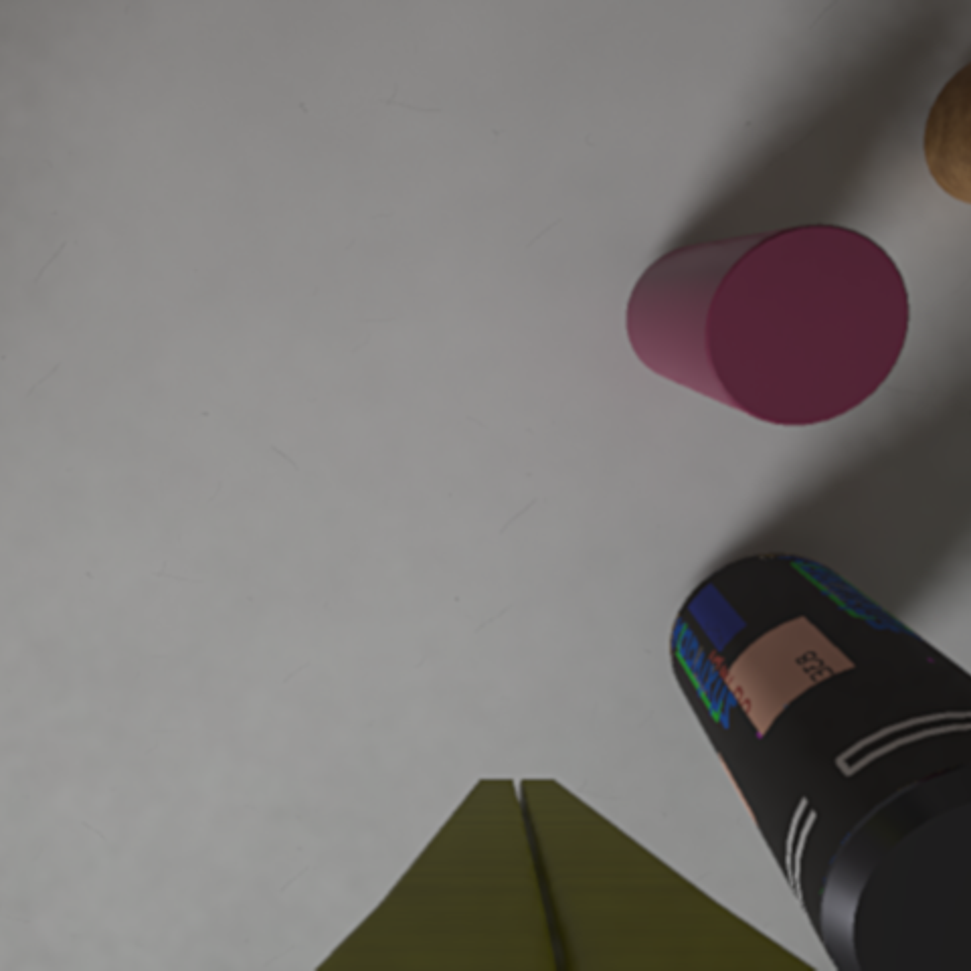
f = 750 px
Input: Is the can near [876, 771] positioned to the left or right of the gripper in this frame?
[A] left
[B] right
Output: [B] right
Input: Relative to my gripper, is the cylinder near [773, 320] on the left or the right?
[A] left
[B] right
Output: [B] right
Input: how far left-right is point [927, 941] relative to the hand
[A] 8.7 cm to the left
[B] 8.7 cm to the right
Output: [B] 8.7 cm to the right
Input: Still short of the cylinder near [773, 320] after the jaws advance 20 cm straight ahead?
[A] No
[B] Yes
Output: [A] No
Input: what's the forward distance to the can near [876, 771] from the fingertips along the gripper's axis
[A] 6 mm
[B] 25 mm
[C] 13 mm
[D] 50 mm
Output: [D] 50 mm
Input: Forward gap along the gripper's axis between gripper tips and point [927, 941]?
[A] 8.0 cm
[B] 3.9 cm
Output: [B] 3.9 cm
